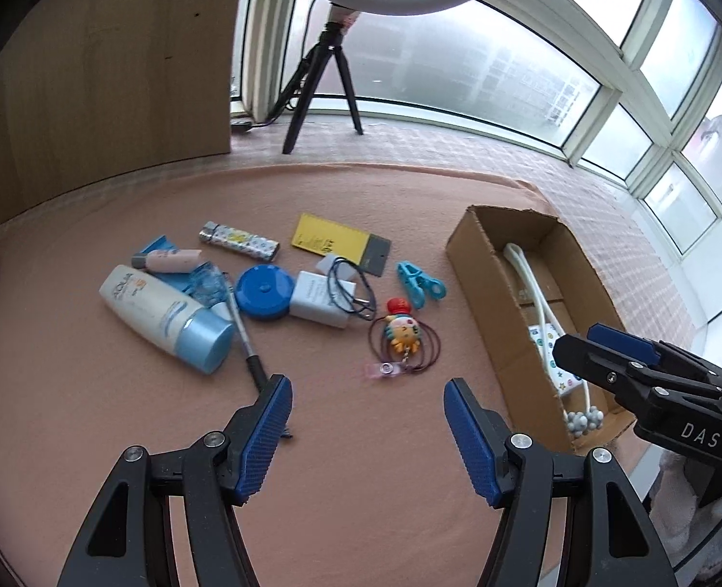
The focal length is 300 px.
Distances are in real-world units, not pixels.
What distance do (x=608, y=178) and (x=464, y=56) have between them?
2.926 ft

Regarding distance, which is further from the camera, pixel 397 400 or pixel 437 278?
pixel 437 278

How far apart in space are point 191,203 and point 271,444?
290mm

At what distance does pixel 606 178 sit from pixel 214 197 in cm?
131.0

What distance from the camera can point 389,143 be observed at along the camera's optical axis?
1.426ft

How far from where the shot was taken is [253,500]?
0.15m

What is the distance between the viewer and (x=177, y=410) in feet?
0.56

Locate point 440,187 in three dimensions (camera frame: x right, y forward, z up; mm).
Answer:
(111, 386, 149)

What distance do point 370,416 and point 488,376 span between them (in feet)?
0.38

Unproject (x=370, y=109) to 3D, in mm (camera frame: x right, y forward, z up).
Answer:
(15, 473, 341)

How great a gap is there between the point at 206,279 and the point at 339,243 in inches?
5.08

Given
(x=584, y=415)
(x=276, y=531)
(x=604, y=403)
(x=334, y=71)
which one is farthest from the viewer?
(x=334, y=71)

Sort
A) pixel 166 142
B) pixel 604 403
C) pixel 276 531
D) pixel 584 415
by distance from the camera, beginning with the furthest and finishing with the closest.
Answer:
1. pixel 166 142
2. pixel 604 403
3. pixel 584 415
4. pixel 276 531

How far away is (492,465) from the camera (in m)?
0.06

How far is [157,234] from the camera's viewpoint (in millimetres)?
246

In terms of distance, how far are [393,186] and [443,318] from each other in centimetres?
18.9

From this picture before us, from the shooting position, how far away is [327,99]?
1.480ft

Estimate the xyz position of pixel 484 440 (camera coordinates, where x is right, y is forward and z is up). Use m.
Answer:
(0.035, 0.072, -0.042)

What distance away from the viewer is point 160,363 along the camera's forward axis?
186 millimetres

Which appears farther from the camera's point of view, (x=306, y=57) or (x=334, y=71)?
(x=334, y=71)

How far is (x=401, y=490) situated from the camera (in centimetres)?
17.6

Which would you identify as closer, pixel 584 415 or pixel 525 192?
pixel 584 415

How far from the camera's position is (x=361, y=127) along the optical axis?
1.393 ft
